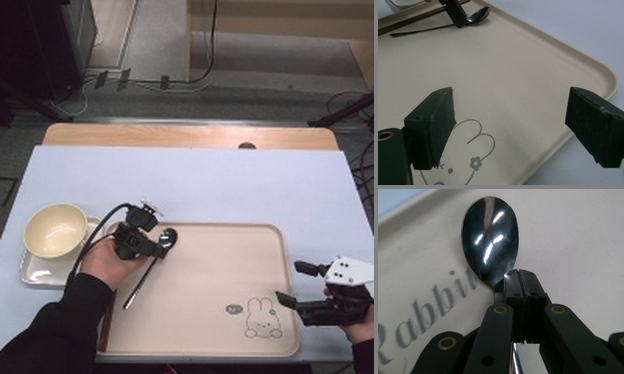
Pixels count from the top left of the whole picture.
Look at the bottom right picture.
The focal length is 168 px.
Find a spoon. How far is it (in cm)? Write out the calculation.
Pixel: (489, 238)
Edge pixels: (463, 247), (518, 247)
Apparent size = 518 - 463 = 55 px
Actual size: about 3.1 cm
Depth = focal length * actual size / apparent size = 168 * 3.1 / 55 = 9.5 cm
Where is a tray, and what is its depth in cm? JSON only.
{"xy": [608, 247], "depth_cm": 14.3}
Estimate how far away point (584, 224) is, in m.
0.136
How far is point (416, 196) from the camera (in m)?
0.099
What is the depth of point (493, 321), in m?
0.062
